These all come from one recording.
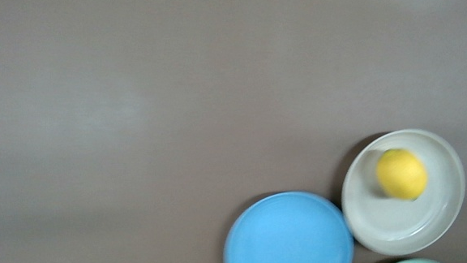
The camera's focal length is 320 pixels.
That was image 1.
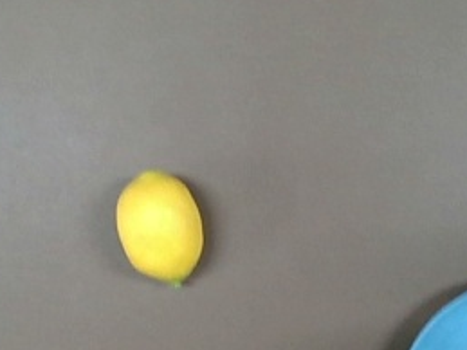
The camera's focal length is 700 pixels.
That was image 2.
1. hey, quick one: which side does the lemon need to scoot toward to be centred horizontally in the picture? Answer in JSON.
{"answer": "right"}
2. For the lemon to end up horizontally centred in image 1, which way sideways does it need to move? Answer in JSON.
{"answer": "left"}
